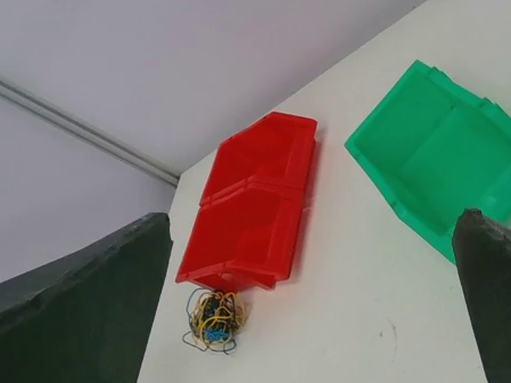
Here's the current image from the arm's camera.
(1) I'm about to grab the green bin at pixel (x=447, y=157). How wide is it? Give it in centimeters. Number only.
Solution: 12.2
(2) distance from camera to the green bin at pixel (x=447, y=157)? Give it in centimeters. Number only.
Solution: 51.8
